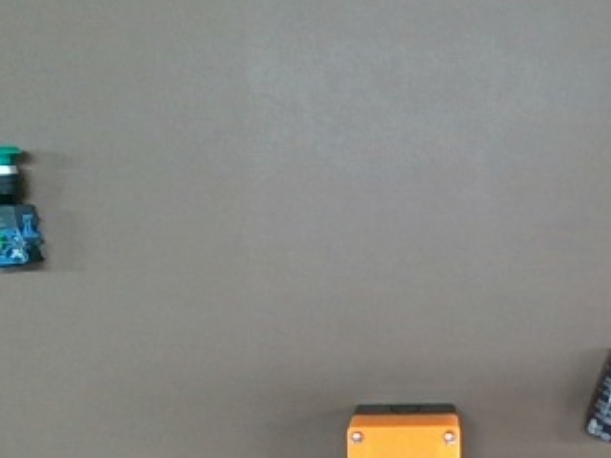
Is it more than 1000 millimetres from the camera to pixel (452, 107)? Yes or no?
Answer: no
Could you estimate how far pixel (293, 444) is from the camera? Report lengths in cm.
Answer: 56.2 centimetres
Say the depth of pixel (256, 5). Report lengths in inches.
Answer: 21.8 inches
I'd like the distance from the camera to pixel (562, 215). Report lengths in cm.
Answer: 52.7 centimetres
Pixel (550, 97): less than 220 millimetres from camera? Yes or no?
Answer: no
